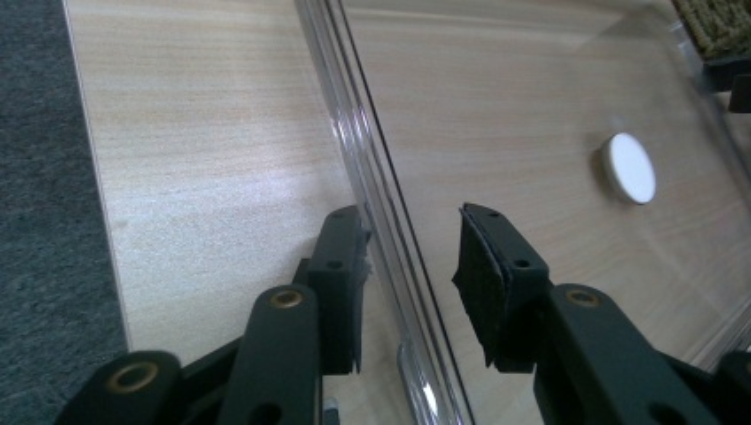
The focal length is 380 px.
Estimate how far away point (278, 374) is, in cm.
5.2
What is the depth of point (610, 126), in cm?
20.1
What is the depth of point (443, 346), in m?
0.096
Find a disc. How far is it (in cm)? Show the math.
Location: (631, 167)
Edges: (613, 137), (645, 202)
Size in pixels = √((645 − 613)² + (202 − 137)²) = 72 px
Actual size ≈ 3.4 cm
Depth = focal length × actual size / size in pixels = 380 × 3.4 / 72 = 17.9 cm
